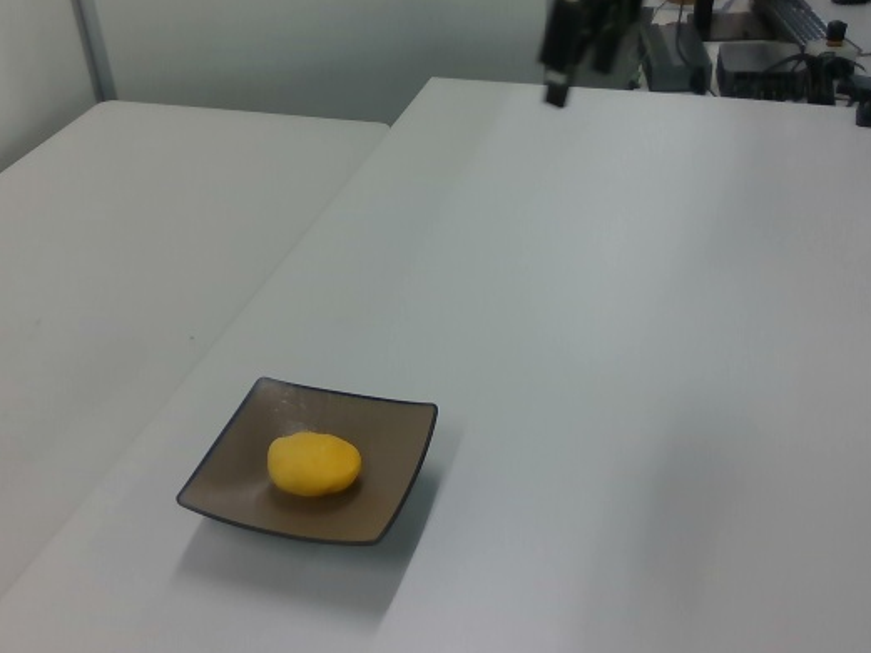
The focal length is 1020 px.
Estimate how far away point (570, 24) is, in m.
0.852
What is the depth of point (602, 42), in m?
0.967
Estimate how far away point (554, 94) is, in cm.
91.5
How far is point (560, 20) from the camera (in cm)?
85.7
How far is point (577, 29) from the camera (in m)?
0.853
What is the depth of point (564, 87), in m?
0.911
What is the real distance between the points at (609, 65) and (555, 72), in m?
0.103
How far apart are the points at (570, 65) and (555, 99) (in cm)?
3.6
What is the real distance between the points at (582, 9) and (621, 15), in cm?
9.3
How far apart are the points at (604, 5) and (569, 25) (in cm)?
5.0
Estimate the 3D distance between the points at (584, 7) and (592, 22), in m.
0.042
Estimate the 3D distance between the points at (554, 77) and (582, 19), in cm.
6.5
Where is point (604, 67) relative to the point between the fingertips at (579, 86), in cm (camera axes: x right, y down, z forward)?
2.9, -2.4, 2.2
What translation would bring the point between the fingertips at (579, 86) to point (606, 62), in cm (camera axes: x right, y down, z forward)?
2.9, -2.7, 1.9
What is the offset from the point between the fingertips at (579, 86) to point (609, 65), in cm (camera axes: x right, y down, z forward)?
3.2, -2.4, 1.8
